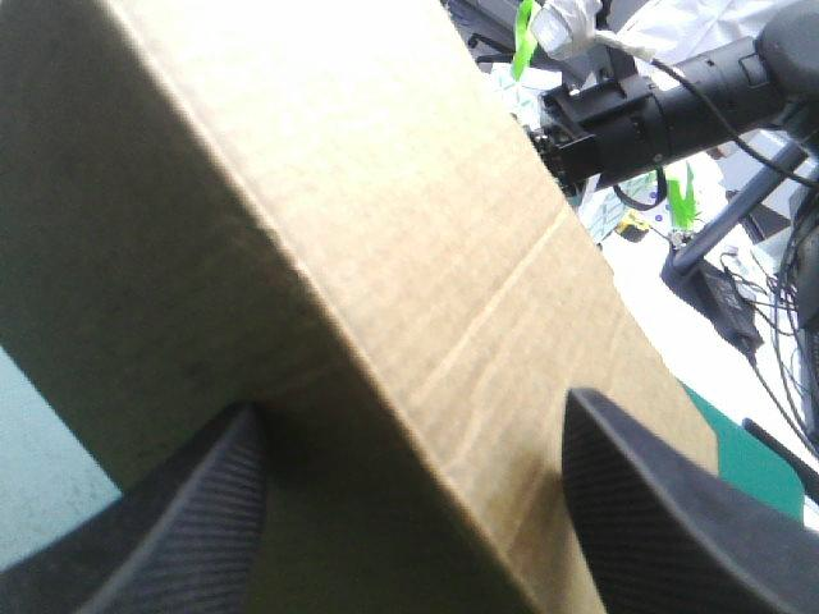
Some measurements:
Which way must you shift to be aligned with the box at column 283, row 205: left or right?
A) right
B) left
B)
in gripper frame, up/down to the box?
A) 5 cm down
B) 5 cm up
B)
Guess how far the box is from the lens.
A) 21 cm
B) 43 cm
C) 88 cm
D) 10 cm
D)
